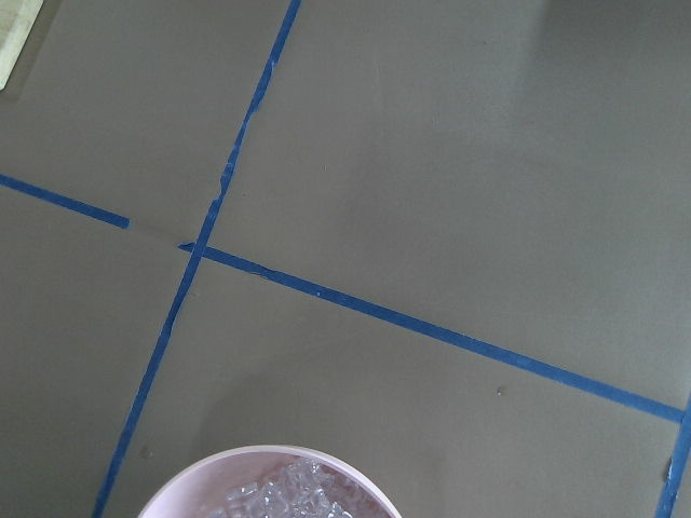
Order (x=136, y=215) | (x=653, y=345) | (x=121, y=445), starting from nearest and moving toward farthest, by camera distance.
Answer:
(x=653, y=345)
(x=121, y=445)
(x=136, y=215)

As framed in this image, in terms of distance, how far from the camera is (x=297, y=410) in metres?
0.401

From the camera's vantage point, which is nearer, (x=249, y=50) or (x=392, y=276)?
(x=392, y=276)

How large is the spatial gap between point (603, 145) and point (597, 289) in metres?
0.115

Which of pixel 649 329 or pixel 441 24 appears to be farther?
pixel 441 24

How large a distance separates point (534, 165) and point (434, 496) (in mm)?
269

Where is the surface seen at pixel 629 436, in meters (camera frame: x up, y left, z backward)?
(-0.131, -0.206, -0.362)

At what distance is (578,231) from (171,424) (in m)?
0.364

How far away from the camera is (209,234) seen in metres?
0.435

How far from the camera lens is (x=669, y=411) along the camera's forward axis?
36.1 centimetres

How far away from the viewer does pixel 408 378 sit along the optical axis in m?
0.392

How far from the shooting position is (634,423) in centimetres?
36.3

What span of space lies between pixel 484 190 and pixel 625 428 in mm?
206

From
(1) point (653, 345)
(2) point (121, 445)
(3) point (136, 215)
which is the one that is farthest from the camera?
(3) point (136, 215)

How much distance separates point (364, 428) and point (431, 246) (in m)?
0.154

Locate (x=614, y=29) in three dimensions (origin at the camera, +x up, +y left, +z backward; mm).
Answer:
(187, -219, -407)

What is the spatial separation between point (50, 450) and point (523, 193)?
1.486ft

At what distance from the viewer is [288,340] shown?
411mm

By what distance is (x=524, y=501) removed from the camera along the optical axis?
0.367 metres

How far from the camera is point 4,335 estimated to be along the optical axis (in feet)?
1.480

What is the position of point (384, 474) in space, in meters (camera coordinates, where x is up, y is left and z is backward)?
(-0.167, -0.029, -0.384)

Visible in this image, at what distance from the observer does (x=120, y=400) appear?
42.5 centimetres

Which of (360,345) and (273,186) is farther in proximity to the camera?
(273,186)
